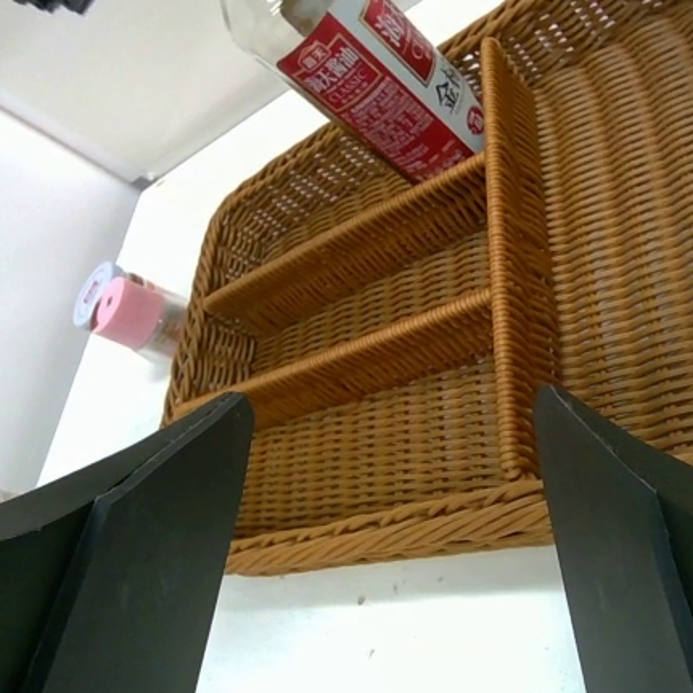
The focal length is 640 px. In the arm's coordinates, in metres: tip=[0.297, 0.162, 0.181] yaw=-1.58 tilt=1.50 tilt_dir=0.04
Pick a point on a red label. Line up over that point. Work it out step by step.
Red label: pixel (370, 60)
Where the gripper would land: (657, 537)
Offset right in the picture ≈ -0.031 m
Offset up in the picture ≈ 0.194 m
Picture right, in the arm's axes = (cos(yaw), sin(yaw)) = (cos(-1.58), sin(-1.58)) = (-0.009, -1.000)
Picture up, in the arm's axes = (-sin(yaw), cos(yaw)) = (1.000, -0.009)
Move = offset right * picture right + offset up * picture up = -0.031 * (-0.009, -1.000) + 0.194 * (1.000, -0.009) = (0.194, 0.029) m
Goal = tip + move = (0.297, 0.162) + (0.194, 0.029) = (0.491, 0.191) m
Distance to move = sqrt(0.194^2 + 0.029^2) = 0.196 m
Lined up before the move (within 0.02 m)? 0.196 >= 0.02, so no
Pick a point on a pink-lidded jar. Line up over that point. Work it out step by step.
Pink-lidded jar: pixel (134, 314)
Where the gripper would land: (657, 537)
Offset right in the picture ≈ -0.304 m
Offset up in the picture ≈ 0.201 m
Picture right, in the arm's axes = (cos(yaw), sin(yaw)) = (cos(-1.58), sin(-1.58)) = (-0.009, -1.000)
Picture up, in the arm's axes = (-sin(yaw), cos(yaw)) = (1.000, -0.009)
Move = offset right * picture right + offset up * picture up = -0.304 * (-0.009, -1.000) + 0.201 * (1.000, -0.009) = (0.204, 0.302) m
Goal = tip + move = (0.297, 0.162) + (0.204, 0.302) = (0.501, 0.464) m
Distance to move = sqrt(0.204^2 + 0.302^2) = 0.364 m
Lined up before the move (within 0.02 m)? 0.364 >= 0.02, so no
